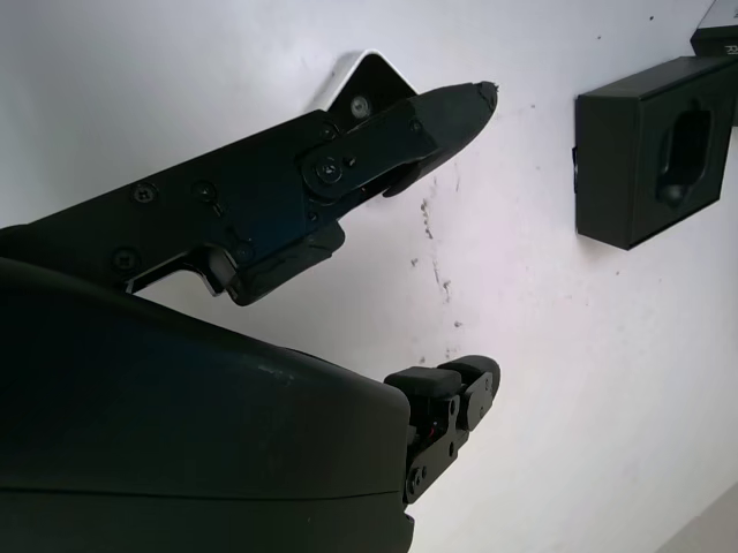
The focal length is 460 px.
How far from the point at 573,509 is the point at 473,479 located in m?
0.174

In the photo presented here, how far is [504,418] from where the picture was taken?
1.152 feet

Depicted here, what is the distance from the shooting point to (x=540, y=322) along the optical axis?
32.7 cm

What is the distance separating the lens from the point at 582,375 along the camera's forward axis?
378 mm

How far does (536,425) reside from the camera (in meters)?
0.373

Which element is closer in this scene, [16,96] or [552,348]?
[16,96]

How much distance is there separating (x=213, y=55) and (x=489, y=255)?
0.187 meters

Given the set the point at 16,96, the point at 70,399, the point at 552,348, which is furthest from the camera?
the point at 552,348

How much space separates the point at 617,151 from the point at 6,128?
10.83 inches

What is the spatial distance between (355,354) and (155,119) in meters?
0.158

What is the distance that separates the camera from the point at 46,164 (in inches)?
6.31

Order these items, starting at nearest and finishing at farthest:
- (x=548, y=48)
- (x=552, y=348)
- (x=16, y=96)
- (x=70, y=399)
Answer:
(x=70, y=399), (x=16, y=96), (x=548, y=48), (x=552, y=348)

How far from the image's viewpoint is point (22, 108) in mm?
151

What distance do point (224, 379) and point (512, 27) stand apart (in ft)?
0.752

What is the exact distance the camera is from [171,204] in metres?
0.073

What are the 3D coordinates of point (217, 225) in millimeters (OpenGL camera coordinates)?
(-27, 9, -76)

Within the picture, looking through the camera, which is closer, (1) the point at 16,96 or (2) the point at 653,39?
(1) the point at 16,96

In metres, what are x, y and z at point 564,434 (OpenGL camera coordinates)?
(0.163, -0.139, -0.397)

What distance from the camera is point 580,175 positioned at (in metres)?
0.277

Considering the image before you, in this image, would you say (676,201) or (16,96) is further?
(676,201)

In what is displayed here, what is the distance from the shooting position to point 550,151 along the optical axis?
0.886ft

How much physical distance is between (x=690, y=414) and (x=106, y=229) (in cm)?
60.7

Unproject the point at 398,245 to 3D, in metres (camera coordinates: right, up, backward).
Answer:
(0.011, 0.017, -0.249)
